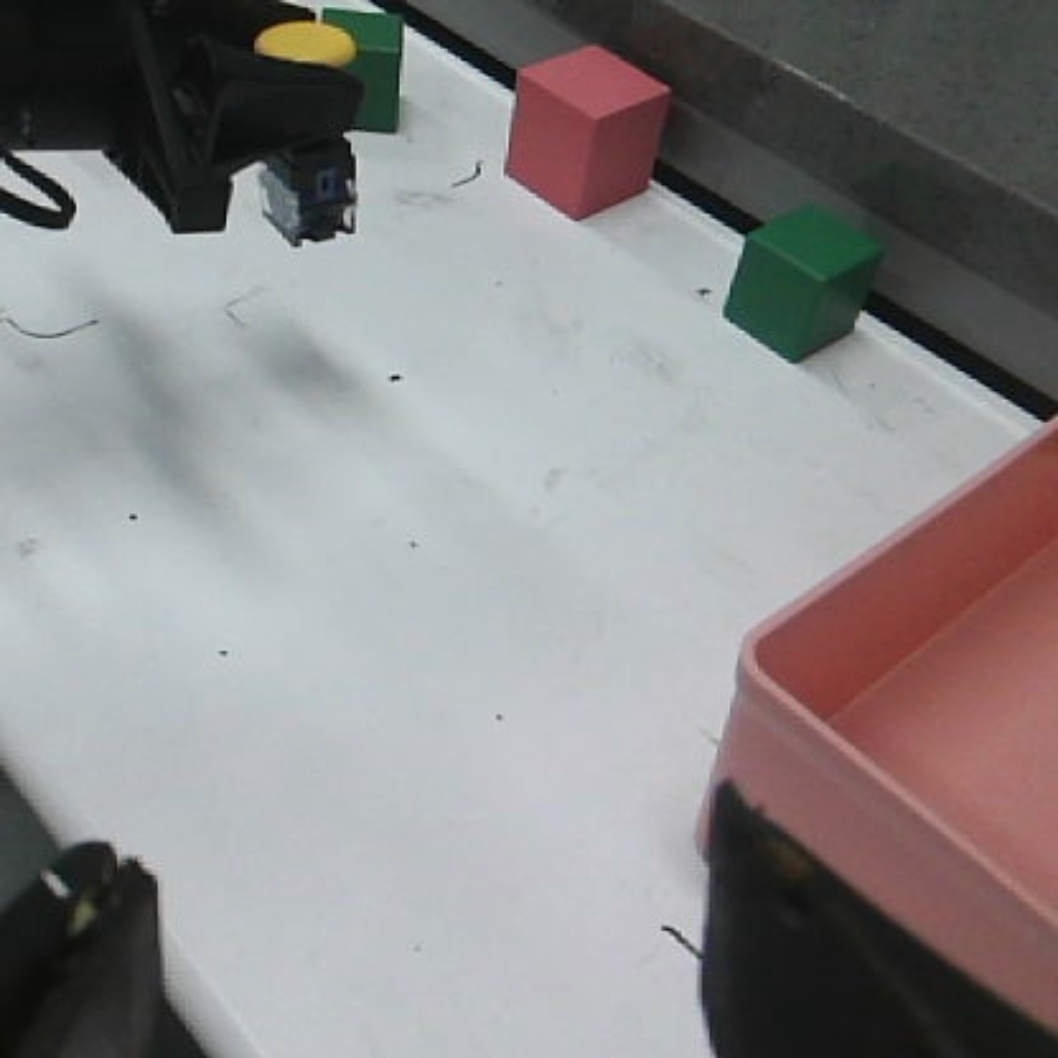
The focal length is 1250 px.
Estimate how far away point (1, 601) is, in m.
0.490
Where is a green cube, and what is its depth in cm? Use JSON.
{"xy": [804, 273], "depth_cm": 59.4}
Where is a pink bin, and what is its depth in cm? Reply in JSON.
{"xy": [975, 723], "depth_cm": 48.0}
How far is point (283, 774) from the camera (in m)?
0.449
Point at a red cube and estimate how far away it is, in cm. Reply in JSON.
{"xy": [586, 133], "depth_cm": 65.7}
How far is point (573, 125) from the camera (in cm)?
66.2
